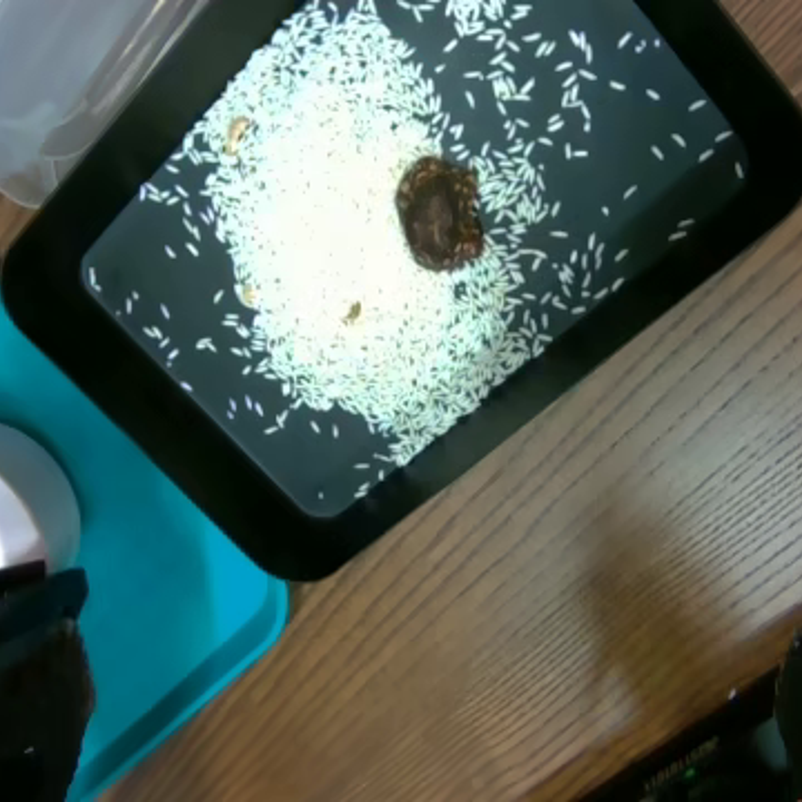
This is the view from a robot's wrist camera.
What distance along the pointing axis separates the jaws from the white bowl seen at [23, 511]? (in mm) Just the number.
198
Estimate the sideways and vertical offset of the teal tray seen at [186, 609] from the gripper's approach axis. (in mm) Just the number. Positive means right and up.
-129, -186
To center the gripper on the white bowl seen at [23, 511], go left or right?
left
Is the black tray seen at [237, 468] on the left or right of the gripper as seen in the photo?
left
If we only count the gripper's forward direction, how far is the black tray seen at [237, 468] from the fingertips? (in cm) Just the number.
22.4
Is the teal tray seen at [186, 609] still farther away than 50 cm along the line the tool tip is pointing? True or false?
false
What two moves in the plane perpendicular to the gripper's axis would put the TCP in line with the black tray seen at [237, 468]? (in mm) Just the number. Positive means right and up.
-92, -101
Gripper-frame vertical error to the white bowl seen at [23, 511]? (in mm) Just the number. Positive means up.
-108
